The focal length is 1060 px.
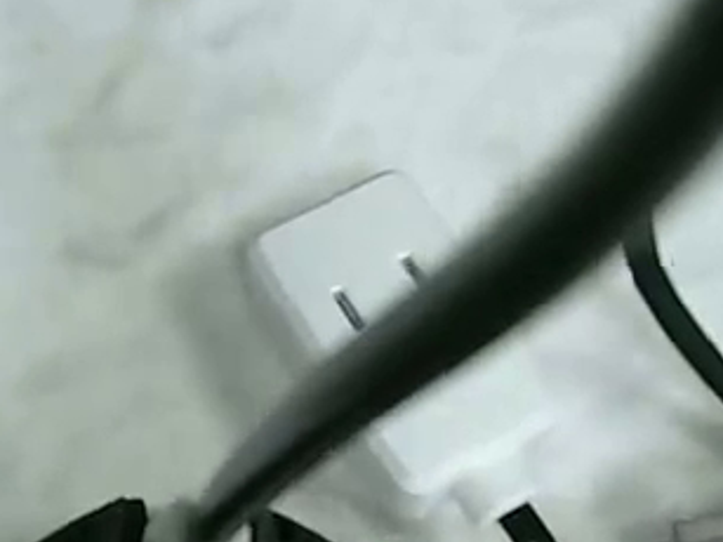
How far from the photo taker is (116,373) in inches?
6.74

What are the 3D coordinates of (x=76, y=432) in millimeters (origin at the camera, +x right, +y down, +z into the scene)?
(-46, 26, 166)

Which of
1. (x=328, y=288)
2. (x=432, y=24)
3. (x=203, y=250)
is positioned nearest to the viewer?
(x=328, y=288)

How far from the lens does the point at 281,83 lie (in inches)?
7.94

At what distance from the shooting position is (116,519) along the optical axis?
0.121 m

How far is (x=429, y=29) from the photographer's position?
210 millimetres

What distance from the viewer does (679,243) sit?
0.631ft

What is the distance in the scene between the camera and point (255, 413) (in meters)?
0.170

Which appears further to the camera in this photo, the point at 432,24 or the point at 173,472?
the point at 432,24

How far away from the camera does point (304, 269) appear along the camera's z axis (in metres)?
0.163

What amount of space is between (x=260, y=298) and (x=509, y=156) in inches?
2.24

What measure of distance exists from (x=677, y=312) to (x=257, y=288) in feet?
0.209

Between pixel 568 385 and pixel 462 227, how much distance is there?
0.033 m

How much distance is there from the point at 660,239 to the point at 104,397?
0.325 feet

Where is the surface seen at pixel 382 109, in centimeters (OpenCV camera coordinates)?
(0.4, -2.9, 20.1)

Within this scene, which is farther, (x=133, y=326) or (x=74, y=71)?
(x=74, y=71)

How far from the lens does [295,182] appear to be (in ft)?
0.629

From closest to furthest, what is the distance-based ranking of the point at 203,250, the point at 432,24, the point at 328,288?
the point at 328,288 < the point at 203,250 < the point at 432,24

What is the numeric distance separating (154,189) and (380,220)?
0.148 ft

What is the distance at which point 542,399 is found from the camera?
6.94 inches

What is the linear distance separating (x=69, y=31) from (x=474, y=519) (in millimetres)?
119

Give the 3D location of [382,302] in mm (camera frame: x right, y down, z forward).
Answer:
(3, 5, 162)
